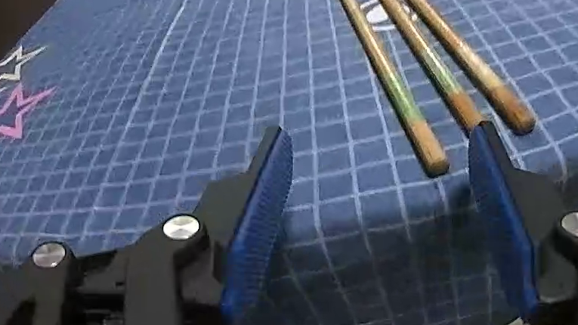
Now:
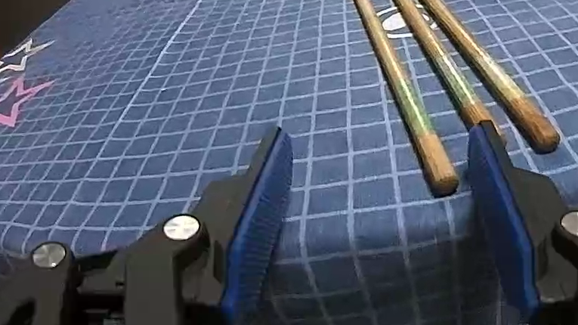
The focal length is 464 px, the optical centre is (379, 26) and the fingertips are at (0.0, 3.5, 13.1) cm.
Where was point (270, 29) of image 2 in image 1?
[259, 25]
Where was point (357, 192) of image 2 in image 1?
[359, 177]
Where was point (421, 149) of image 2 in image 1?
[414, 136]
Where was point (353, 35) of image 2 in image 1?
[340, 29]
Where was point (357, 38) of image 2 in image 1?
[344, 32]
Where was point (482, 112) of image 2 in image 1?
[466, 100]
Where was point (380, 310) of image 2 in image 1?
[385, 278]
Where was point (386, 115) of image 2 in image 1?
[379, 106]
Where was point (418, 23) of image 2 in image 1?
[400, 15]
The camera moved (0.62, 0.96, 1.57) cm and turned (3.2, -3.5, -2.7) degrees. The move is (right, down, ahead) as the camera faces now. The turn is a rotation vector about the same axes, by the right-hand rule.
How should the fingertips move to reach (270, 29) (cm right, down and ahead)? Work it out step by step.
In image 1: (259, 25)
Lens distortion: small
Without the rotation = (259, 25) rotated by (-3.2, 3.5, 2.7) degrees = (288, 46)
Parallax in x = 288 - 270 = 18 px
Pixels from centre = 288 - 379 = -91 px
Depth = (focal length × move right - pixels from centre × move ahead) / parallax = (464 × 0.62 - (-91) × 1.57) / 18 = (287.68 - (-142.87)) / 18 = 430.55 / 18 = 23.9 cm
Right of the camera = (x - centre x) × depth / focal length = (270 - 379) × 23.9 / 464 = -5.6 cm
Down from the camera = (y - centre y) × depth / focal length = (29 - 26) × 23.9 / 464 = 0.2 cm
From the fingertips = (right, down, depth) - fingertips = (-5.6, 0.2, 23.9) - (0.0, 3.5, 13.1) = (-5.6, -3.3, 10.8) cm
Between the fingers? no
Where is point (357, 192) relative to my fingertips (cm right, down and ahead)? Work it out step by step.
In image 1: (359, 177)
Lens distortion: small
Without the rotation = (359, 177) rotated by (-3.2, 3.5, 2.7) degrees = (379, 206)
Parallax in x = 379 - 357 = 22 px
Pixels from centre = 379 - 379 = 0 px
Depth = (focal length × move right - pixels from centre × move ahead) / parallax = (464 × 0.62 - 0 × 1.57) / 22 = (287.68 - 0) / 22 = 287.68 / 22 = 13.1 cm
Right of the camera ≈ -0.7 cm
Down from the camera ≈ 4.9 cm
From the fingertips = (right, down, depth) - fingertips = (-0.7, 4.9, 13.1) - (0.0, 3.5, 13.1) = (-0.7, 1.4, 0.0) cm
Between the fingers? maybe
